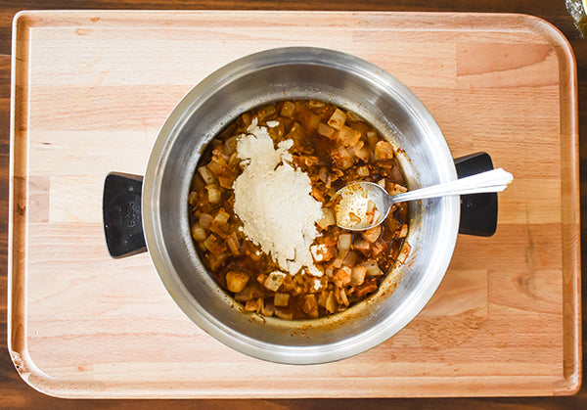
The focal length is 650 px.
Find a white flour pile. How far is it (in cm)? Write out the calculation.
Position in the image: (276, 201)
Edges: (250, 124), (299, 269)
Apparent size = √((299 - 250)² + (269 - 124)²) = 153 px
Actual size ≈ 12.8 cm
Depth = focal length · actual size / apparent size = 650 · 12.8 / 153 = 54.4 cm
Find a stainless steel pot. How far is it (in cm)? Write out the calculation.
Position in the image: (210, 120)
Edges: (105, 205), (492, 197)
Apparent size = √((492 - 105)² + (205 - 197)²) = 387 px
Actual size ≈ 31.0 cm
Depth = focal length · actual size / apparent size = 650 · 31.0 / 387 = 52.1 cm
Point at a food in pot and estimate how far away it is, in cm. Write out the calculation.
Position in the image: (293, 210)
Edges: (280, 101), (309, 316)
Apparent size = √((309 - 280)² + (316 - 101)²) = 217 px
Actual size ≈ 18.5 cm
Depth = focal length · actual size / apparent size = 650 · 18.5 / 217 = 55.4 cm
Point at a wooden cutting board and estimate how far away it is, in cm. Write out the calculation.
Position in the image: (130, 304)
Edges: (13, 199), (576, 214)
Apparent size = √((576 - 13)² + (214 - 199)²) = 563 px
Actual size ≈ 49.1 cm
Depth = focal length · actual size / apparent size = 650 · 49.1 / 563 = 56.7 cm
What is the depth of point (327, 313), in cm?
55.3
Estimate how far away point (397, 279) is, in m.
0.549
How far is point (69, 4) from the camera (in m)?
0.585
